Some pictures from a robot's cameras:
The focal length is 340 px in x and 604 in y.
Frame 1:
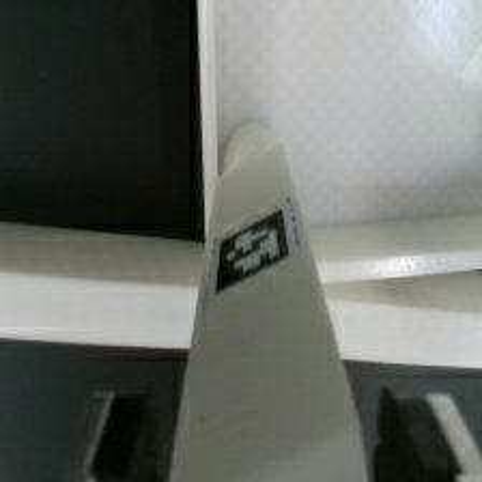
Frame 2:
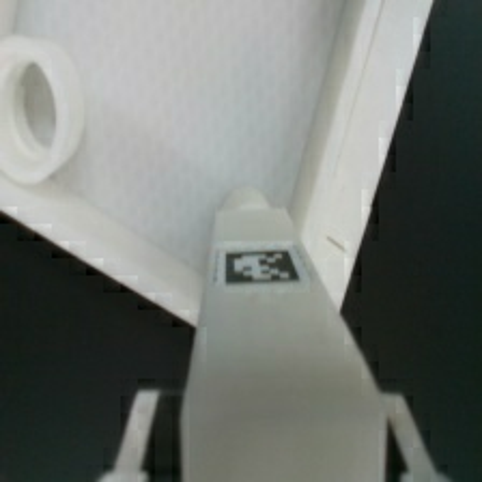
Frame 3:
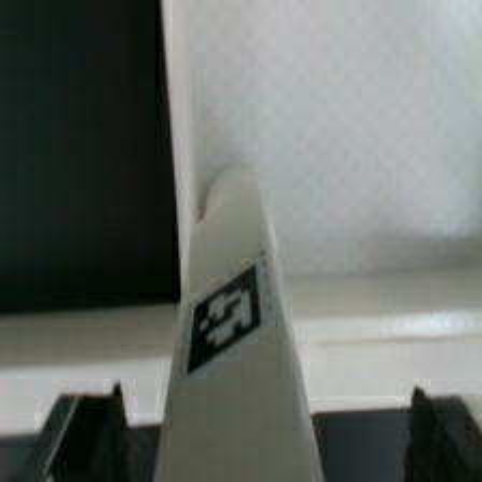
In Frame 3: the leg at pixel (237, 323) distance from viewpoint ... 0.087 metres
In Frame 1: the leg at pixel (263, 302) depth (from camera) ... 0.086 metres
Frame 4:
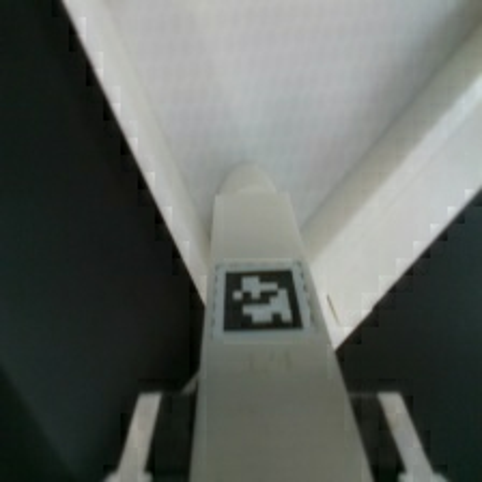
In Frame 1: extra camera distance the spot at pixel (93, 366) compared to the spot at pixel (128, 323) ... 0.039 metres
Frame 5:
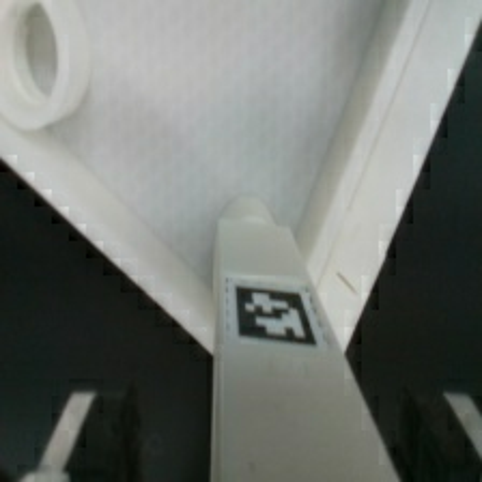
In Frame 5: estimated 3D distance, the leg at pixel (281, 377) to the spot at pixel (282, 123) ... 0.102 metres
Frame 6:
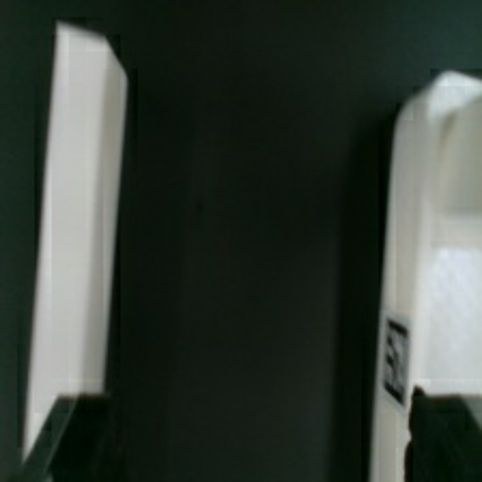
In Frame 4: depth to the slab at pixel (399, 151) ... 0.151 metres
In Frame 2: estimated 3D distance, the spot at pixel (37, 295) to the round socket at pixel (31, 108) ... 0.054 metres
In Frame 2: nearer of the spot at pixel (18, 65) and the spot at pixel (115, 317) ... The spot at pixel (18, 65)
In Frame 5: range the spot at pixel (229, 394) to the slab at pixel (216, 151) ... 0.103 metres
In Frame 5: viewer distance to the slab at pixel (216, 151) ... 0.163 metres
